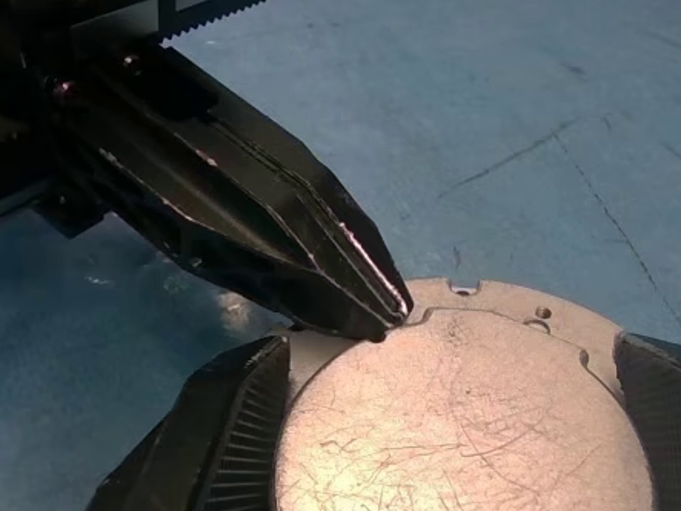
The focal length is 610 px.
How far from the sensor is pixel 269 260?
0.340ft

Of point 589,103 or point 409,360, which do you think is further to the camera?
point 589,103

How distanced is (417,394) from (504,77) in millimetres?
206

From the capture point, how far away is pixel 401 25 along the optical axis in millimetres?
296

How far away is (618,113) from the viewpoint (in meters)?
0.246

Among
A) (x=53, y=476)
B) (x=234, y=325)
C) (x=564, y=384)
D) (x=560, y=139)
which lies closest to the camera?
(x=564, y=384)

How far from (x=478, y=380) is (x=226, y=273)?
0.049m

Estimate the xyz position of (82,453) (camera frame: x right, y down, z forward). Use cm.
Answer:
(-5.7, 4.4, 13.7)

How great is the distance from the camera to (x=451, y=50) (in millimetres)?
281

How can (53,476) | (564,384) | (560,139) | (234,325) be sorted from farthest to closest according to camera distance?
(560,139), (234,325), (53,476), (564,384)

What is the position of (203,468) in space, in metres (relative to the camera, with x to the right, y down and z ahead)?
(-0.015, 0.023, 0.065)

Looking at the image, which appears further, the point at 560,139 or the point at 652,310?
the point at 560,139

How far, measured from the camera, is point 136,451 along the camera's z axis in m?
0.071

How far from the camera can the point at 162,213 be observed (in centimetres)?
10.7

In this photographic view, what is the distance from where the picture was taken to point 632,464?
3.20 inches

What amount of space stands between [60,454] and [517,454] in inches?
4.06

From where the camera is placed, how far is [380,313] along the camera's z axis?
10.5 cm

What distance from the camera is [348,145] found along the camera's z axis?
0.225m

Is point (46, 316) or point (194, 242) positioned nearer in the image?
point (194, 242)

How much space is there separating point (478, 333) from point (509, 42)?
22.7 cm

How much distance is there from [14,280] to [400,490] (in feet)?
0.444

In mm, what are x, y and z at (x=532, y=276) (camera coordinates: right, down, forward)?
(58, 6, 179)

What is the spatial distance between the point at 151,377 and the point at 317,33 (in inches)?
7.64
